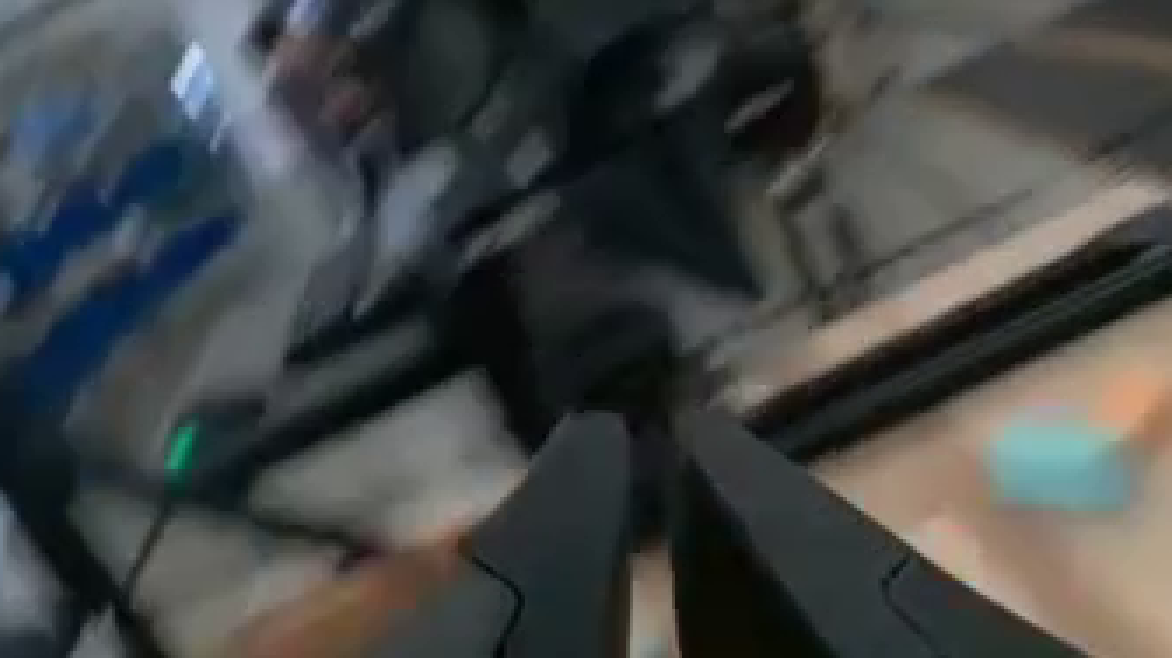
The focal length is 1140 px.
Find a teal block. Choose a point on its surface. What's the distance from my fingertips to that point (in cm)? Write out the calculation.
Where the fingertips would meet: pixel (648, 460), depth ≈ 10.9 cm
Teal block: pixel (1061, 467), depth ≈ 58.5 cm
Forward = object depth - fingertip depth = 58.5 - 10.9 = 47.6 cm
Right of the fingertips ≈ 26.0 cm
Down from the fingertips ≈ 8.5 cm
Total distance = √(forward² + right² + down²) = √(47.6² + 26.0² + 8.5²) = 54.9 cm
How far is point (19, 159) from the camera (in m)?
2.956
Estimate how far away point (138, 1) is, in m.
3.032
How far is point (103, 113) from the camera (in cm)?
301.0
